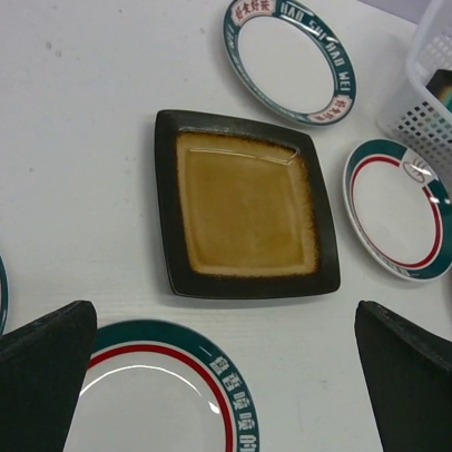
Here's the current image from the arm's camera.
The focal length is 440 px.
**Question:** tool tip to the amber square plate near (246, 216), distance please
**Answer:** Something like 30.9 cm.

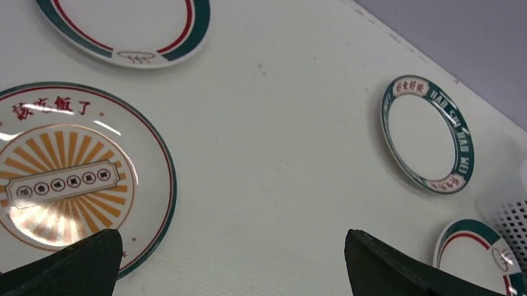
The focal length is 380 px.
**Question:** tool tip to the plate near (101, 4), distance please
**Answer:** Something like 38.4 cm.

